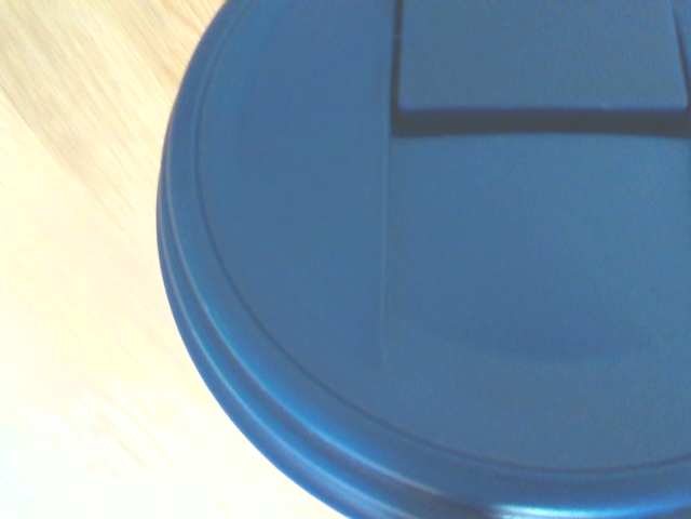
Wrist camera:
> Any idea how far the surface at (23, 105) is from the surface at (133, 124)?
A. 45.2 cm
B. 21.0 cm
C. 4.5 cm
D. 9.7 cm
C
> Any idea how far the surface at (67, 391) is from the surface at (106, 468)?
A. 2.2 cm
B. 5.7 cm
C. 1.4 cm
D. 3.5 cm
B
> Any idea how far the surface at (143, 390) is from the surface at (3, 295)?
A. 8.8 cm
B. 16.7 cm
A
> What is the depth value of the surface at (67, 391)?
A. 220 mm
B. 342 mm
B
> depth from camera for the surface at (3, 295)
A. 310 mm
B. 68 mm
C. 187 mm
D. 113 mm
A
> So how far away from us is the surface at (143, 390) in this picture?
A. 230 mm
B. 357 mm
B
